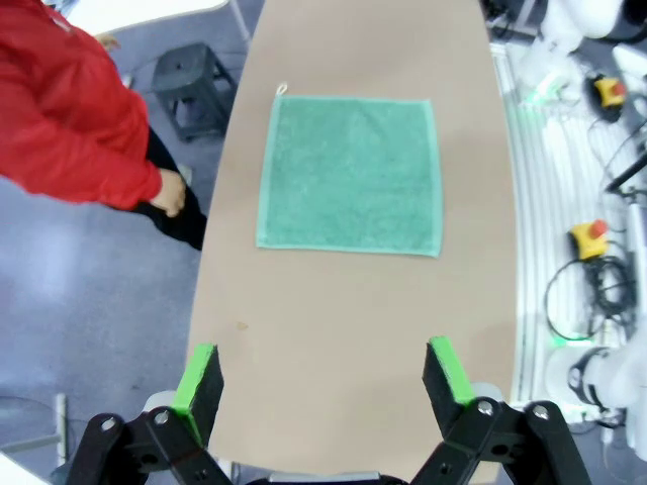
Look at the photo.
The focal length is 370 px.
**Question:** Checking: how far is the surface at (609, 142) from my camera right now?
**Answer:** 80.5 centimetres

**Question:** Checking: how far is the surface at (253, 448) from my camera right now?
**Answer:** 58.9 centimetres

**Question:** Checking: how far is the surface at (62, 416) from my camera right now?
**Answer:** 149.0 centimetres

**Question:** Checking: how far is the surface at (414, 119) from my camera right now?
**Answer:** 71.4 centimetres

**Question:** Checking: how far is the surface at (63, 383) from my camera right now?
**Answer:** 156.0 centimetres

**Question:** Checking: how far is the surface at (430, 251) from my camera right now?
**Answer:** 64.5 centimetres

